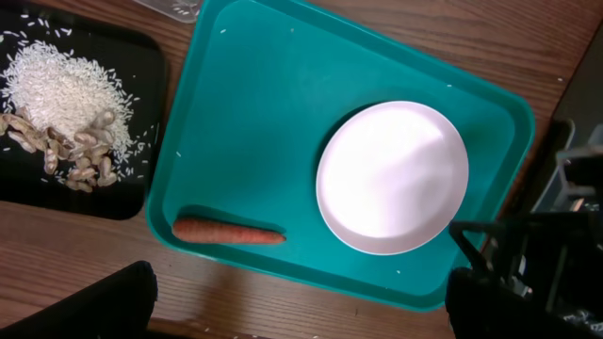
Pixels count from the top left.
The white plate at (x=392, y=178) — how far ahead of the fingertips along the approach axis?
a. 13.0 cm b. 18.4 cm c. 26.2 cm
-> c.
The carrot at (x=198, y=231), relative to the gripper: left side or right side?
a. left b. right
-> a.
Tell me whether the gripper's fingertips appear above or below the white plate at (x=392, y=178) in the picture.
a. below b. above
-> a.
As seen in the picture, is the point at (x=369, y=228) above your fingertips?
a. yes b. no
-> a.
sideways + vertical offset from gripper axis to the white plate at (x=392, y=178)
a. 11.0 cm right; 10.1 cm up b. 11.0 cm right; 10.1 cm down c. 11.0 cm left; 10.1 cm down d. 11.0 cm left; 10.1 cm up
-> b.
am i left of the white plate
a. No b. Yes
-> b.
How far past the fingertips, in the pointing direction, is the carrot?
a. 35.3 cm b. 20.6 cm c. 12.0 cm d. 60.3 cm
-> b.
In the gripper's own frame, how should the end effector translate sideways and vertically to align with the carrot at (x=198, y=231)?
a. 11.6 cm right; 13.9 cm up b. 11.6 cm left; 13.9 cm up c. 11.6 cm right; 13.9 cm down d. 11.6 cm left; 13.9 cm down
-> d.
